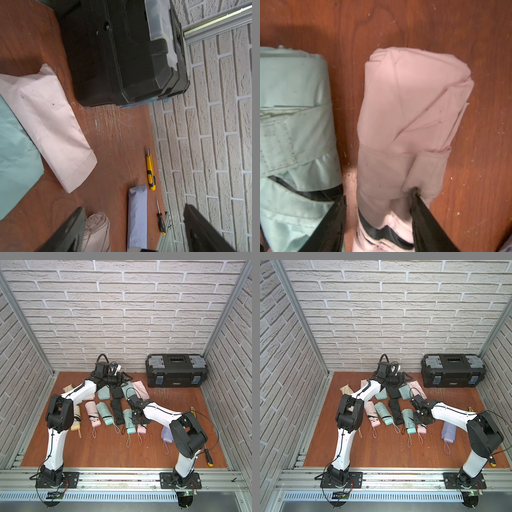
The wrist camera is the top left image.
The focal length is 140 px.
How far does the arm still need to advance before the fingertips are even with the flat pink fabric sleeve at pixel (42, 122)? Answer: Around 0.121 m forward.
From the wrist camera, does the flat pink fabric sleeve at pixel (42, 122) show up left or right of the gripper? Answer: It's left for the flat pink fabric sleeve at pixel (42, 122).
